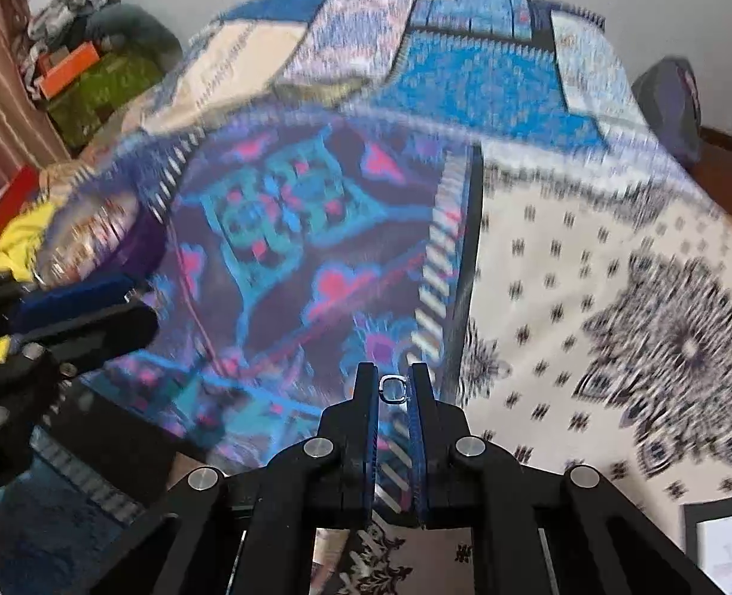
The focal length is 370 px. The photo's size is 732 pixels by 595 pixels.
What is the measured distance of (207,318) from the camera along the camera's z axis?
0.183 m

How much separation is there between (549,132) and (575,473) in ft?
1.172

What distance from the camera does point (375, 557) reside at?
0.374 ft

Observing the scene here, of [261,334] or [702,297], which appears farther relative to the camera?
[261,334]

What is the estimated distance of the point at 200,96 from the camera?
45.7cm

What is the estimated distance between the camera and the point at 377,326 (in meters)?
0.168

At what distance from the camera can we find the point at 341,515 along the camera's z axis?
6.7 centimetres

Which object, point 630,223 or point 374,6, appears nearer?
point 630,223

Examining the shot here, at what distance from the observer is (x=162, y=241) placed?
0.697 feet

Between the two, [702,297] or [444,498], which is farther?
[702,297]

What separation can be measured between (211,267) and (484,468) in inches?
6.75

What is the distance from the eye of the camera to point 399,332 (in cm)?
16.6

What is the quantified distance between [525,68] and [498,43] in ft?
0.216

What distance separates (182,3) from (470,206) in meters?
1.730

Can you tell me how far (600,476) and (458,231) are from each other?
13.1 centimetres

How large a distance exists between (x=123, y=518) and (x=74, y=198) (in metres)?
0.296

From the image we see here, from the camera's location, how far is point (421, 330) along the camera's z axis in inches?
6.48

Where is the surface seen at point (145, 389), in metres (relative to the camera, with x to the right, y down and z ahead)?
(-0.118, 0.049, 0.167)

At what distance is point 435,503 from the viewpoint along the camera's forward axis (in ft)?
0.222

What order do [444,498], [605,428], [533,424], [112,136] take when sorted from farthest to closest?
[112,136] > [533,424] > [605,428] > [444,498]

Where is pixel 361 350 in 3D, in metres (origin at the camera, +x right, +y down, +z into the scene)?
(-0.002, 0.024, 0.167)

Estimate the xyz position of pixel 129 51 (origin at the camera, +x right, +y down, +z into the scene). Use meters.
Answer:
(-1.065, -1.061, 1.104)

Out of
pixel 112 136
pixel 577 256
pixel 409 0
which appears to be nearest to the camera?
pixel 577 256
